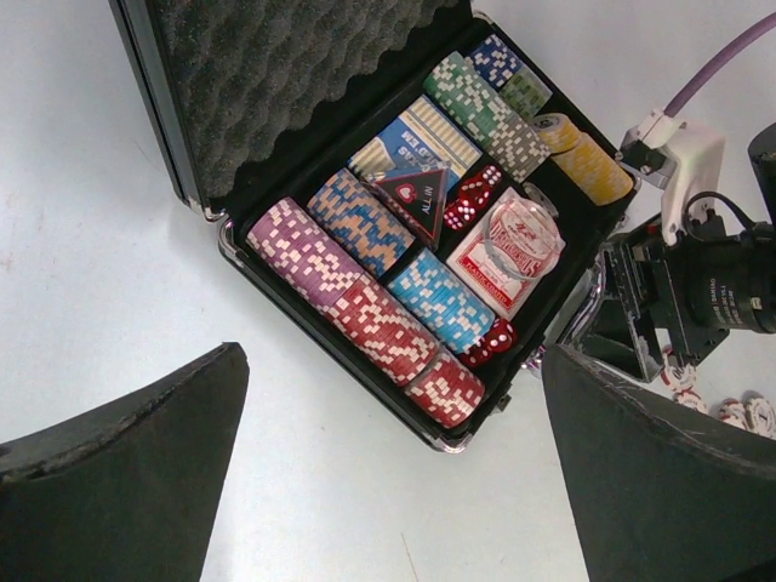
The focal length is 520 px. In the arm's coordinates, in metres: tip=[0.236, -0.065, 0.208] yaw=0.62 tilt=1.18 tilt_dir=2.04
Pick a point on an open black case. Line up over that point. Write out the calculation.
Open black case: at (280, 86)
Spot straight below the gripper: (287, 399)
Gap right in the picture ≈ -0.025 m
Gap up in the picture ≈ 0.166 m
Picture right, in the arm's axes = (cos(yaw), sin(yaw)) = (cos(0.62), sin(0.62)) = (0.814, 0.581)
Picture up, in the arm's axes = (-sin(yaw), cos(yaw)) = (-0.581, 0.814)
Move = gap right × picture right + gap up × picture up = -0.025 × (0.814, 0.581) + 0.166 × (-0.581, 0.814) = (-0.117, 0.121) m
New position = tip + move = (0.236, -0.065) + (-0.117, 0.121) = (0.119, 0.056) m
Distance to move = √((-0.117)² + 0.121²) = 0.168 m
Already lined up (within 0.02 m)? 0.168 ≥ 0.02, so no
